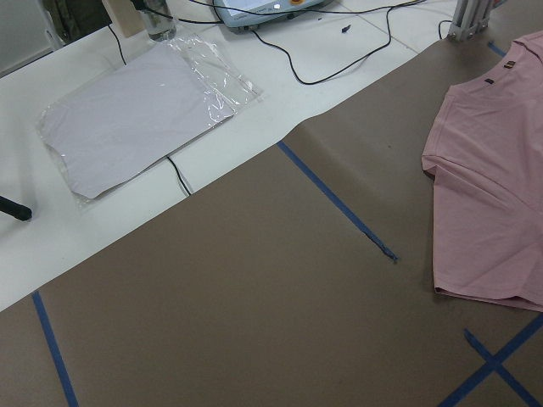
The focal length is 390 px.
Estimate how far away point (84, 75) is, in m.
0.918
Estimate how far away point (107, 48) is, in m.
0.965
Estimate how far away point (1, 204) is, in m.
0.679
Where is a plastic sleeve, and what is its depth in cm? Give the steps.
Position in the image: (140, 119)
Edges: (56, 161), (225, 62)
Size in pixels = sqrt((225 - 56)**2 + (161 - 62)**2) = 196 px
Physical size ~ 41.2 cm
Distance = focal length * physical size / size in pixels = 390 * 41.2 / 196 = 82.0 cm
